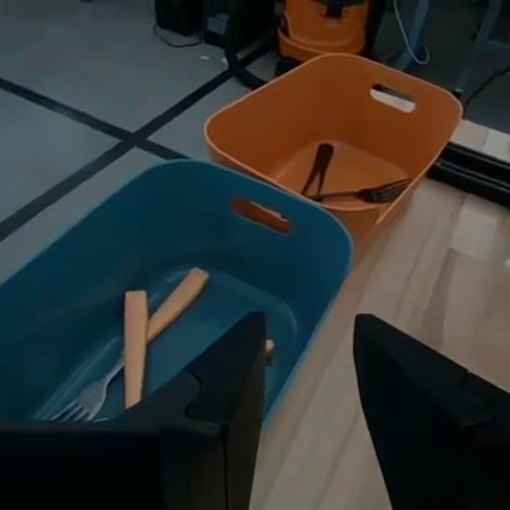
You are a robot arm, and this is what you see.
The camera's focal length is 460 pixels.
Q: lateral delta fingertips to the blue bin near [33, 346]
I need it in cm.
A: Left: 17.7 cm.
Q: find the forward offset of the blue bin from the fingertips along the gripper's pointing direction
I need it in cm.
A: 17.6 cm.
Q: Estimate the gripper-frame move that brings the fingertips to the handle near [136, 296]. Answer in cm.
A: Left: 13.1 cm / down: 10.9 cm / forward: 26.3 cm.
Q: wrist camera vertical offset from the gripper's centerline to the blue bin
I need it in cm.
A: Down: 10.7 cm.
